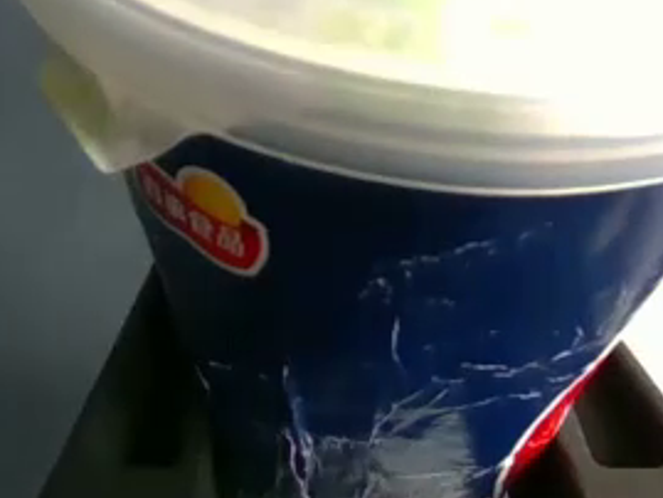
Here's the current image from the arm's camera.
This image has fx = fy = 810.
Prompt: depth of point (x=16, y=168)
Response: 12.3 in

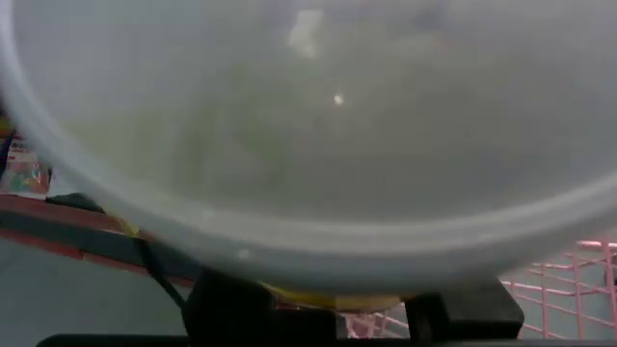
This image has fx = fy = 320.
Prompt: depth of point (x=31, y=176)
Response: 23.5 in

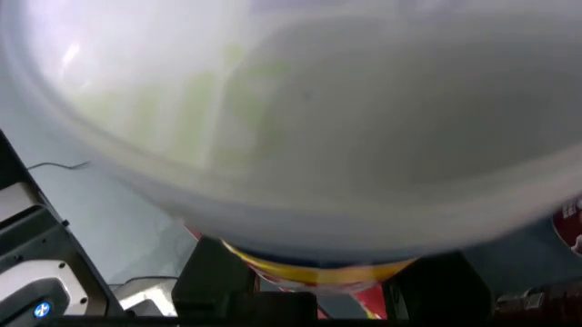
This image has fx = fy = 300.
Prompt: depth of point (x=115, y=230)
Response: 50.6 in

